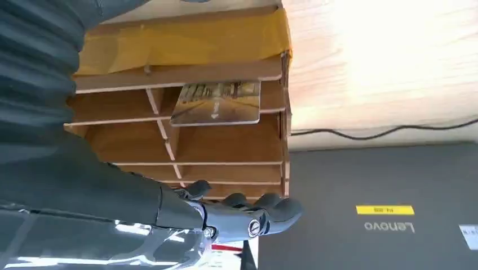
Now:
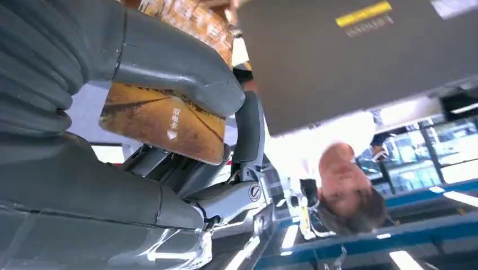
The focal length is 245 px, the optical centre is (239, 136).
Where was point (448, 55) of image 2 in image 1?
out of view
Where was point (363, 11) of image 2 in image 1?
[386, 208]
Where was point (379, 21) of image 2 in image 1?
[401, 225]
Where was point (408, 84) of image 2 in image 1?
out of view
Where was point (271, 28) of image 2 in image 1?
[290, 187]
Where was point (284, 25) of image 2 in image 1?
[303, 189]
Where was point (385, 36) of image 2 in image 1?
[405, 246]
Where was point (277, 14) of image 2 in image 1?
[298, 174]
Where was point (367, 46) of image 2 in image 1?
[384, 249]
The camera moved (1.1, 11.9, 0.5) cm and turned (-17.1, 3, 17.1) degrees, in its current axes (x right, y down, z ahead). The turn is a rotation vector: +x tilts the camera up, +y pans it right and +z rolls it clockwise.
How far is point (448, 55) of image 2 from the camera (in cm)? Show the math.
Same point in image 1: out of view, so can't triangulate
Depth by eye: about 31.0 cm
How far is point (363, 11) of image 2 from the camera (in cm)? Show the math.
Same point in image 1: (386, 208)
Lens distortion: small
With the camera's turn undone = (386, 208) rotated by (17.1, -3, -17.1) degrees = (370, 91)
Disparity in y = 91 - 11 = 80 px
Pixels from centre = 91 - 136 = -45 px
Depth = (focal length * move down - pixels from centre * move ahead) / disparity = (245 * 11.9 - (-45) * 0.5) / 80 = (2915.5 - (-22.5)) / 80 = 2938 / 80 = 36.7 cm
